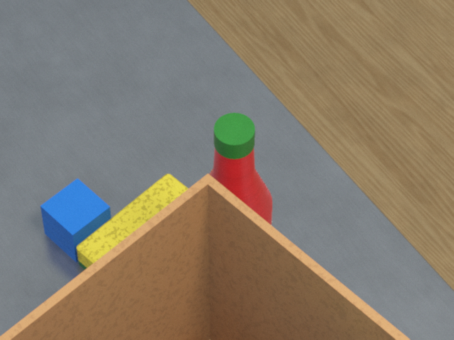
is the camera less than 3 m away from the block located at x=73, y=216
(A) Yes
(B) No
A
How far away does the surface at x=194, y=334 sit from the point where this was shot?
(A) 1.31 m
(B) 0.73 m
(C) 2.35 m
A
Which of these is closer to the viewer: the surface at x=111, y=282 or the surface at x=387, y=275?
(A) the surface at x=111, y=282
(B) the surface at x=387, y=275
A
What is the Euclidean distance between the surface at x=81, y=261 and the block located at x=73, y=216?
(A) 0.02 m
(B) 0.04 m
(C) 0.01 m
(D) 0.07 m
B
